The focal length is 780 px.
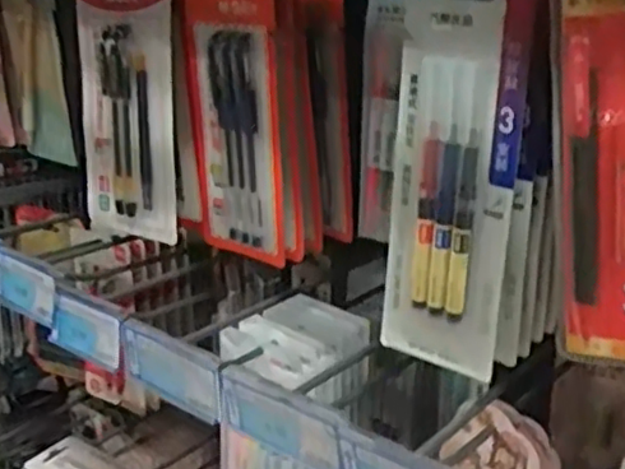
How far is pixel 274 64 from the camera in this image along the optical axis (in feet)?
1.65

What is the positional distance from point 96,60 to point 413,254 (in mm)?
308

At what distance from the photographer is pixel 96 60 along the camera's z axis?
1.903ft

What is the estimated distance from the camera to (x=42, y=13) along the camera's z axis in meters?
0.65

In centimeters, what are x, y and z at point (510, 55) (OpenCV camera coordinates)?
(9.3, -8.4, 36.3)

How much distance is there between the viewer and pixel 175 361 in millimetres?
487

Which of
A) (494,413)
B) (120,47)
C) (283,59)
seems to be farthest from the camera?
(120,47)

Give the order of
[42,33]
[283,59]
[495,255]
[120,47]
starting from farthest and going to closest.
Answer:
[42,33], [120,47], [283,59], [495,255]

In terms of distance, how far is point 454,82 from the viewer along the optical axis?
36.9 cm

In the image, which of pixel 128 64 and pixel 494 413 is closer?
pixel 494 413

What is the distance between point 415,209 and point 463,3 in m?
0.11

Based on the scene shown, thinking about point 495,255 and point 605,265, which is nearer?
point 605,265

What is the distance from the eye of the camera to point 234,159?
552 mm

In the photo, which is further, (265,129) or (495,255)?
(265,129)

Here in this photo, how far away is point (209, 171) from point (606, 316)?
30.1 centimetres

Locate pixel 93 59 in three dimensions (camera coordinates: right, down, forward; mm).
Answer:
(-168, -134, 587)

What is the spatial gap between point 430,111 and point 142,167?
0.28 metres

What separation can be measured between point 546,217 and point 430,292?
0.07 metres

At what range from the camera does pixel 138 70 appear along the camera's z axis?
0.56m

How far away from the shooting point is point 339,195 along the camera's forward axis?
1.922 feet

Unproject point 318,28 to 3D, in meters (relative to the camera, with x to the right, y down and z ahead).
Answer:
(0.004, -0.145, 0.542)

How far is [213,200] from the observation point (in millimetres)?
574

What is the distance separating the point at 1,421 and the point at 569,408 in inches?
26.44
